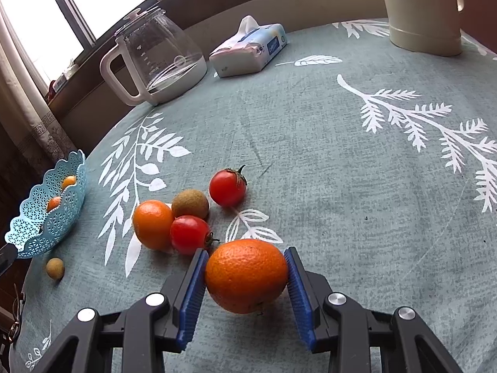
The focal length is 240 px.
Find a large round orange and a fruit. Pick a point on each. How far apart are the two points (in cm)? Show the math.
Large round orange: pixel (244, 272), depth ≈ 9.7 cm
Fruit: pixel (227, 184), depth ≈ 17.3 cm
Gap in the image plane ≈ 4.1 cm
Depth gap = 17.3 - 9.7 = 7.6 cm
Distance = √(gap in the image plane² + depth gap²) = √(4.1² + 7.6²) = 8.6 cm
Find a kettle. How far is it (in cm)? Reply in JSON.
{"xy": [165, 62], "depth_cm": 41.1}
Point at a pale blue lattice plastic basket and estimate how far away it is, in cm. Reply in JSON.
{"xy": [59, 216], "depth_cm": 23.1}
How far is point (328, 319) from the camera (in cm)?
7.0
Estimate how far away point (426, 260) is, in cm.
9.7
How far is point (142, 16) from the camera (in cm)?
32.3
